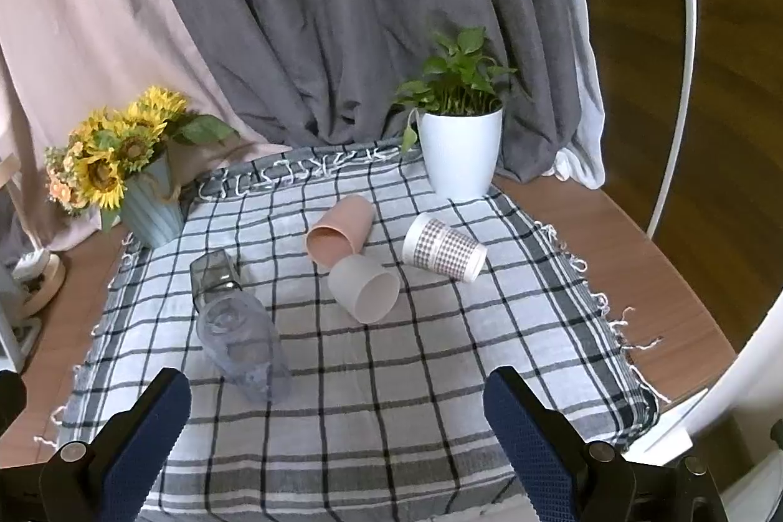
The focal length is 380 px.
Which direction word would mislead someone about where the pink cup near x=342, y=230 is relative to the sunflower vase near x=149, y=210, left or right?
Answer: Left
If the sunflower vase slid into the checked paper cup near x=432, y=247, which way would the checked paper cup near x=432, y=247 get knocked from the camera's view, left or right?
Answer: Right
If a function returns true when its first argument is nearer the camera, does `check(the sunflower vase, the white cup near x=363, y=286)` return true?
Answer: No
